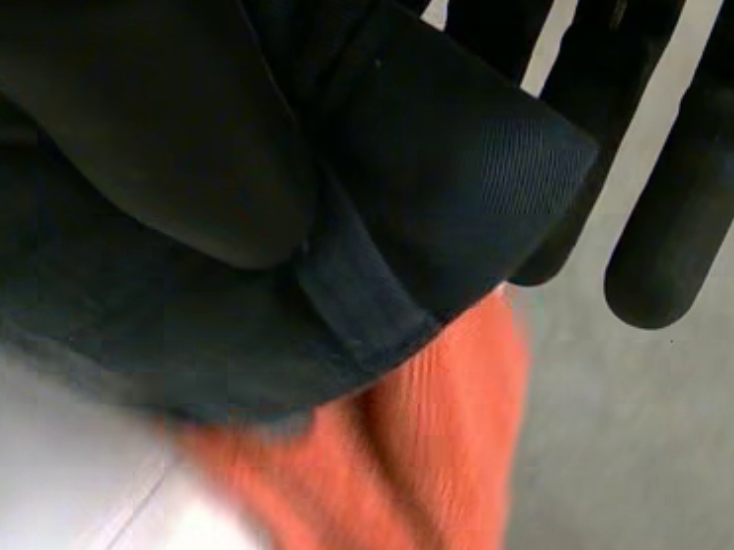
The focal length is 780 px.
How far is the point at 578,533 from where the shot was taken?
798 millimetres

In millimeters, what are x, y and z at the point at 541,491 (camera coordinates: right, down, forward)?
(180, 223, 787)

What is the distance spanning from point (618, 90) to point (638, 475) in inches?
26.87

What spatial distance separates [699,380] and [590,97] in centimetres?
61.0

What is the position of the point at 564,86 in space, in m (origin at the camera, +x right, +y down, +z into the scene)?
(0.036, -0.035, 0.143)

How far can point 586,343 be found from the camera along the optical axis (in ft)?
2.28

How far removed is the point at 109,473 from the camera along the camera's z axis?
22.5 cm

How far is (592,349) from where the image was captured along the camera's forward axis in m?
0.70

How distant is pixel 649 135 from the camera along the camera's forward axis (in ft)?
1.96

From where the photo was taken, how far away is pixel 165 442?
245 millimetres

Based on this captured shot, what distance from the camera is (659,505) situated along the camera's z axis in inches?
29.58

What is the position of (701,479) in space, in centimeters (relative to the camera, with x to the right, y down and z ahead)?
(32.1, 19.7, 72.4)

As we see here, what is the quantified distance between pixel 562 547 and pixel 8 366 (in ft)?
2.38

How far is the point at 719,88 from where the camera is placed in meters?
0.12

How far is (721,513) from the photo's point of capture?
735 millimetres

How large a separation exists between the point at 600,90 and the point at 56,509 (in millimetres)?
170
